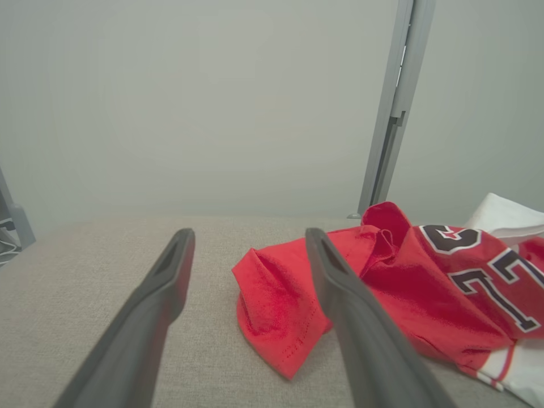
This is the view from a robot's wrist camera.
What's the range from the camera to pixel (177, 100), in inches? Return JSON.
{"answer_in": 24.6}
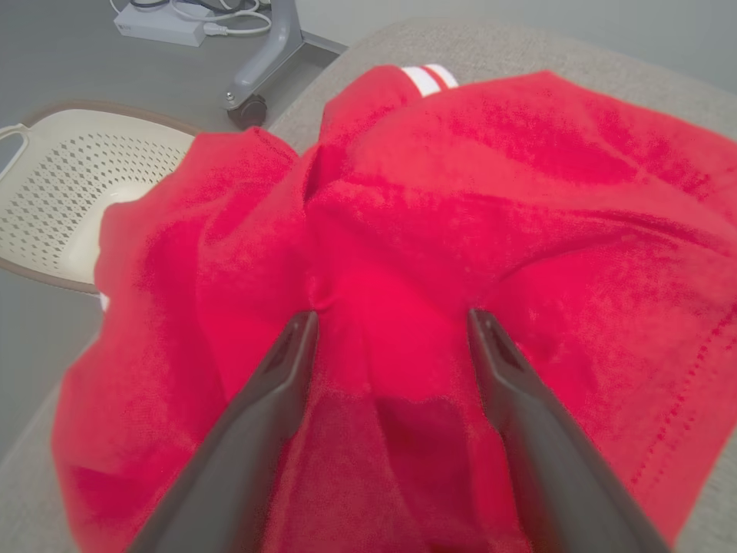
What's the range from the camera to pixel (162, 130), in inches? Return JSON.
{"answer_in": 21.1}
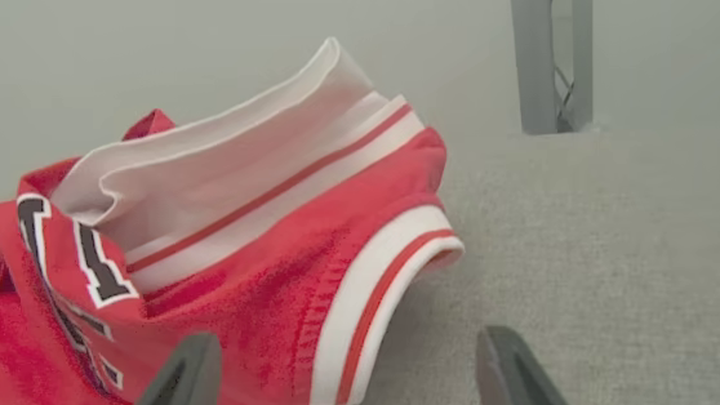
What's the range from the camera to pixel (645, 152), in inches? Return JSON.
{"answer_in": 12.7}
